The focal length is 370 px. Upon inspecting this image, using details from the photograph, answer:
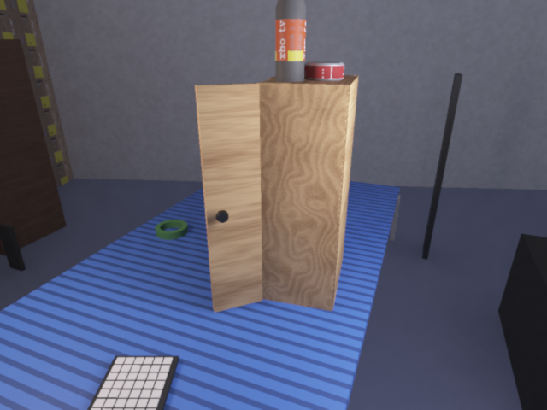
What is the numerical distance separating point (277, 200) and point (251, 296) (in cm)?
26.3

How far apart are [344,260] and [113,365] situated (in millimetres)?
668

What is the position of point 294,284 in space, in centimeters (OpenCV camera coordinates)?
(5.1, 19.5, 89.5)

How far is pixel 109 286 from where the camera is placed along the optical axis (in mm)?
989

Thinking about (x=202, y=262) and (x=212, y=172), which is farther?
(x=202, y=262)

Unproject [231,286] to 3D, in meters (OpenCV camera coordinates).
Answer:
(-0.101, 0.195, 0.877)

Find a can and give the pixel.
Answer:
(324, 71)

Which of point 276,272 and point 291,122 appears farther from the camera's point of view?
point 276,272

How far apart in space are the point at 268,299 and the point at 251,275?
9.3 centimetres

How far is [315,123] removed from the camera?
73.2 centimetres

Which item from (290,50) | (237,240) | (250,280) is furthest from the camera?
(250,280)

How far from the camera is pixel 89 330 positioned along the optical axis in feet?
2.74

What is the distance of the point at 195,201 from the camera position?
60.51 inches

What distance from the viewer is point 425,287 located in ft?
8.00

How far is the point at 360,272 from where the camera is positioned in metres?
1.05

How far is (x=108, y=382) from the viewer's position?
2.251 ft

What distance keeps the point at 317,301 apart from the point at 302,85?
50.3 centimetres

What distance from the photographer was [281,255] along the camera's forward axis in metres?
0.87
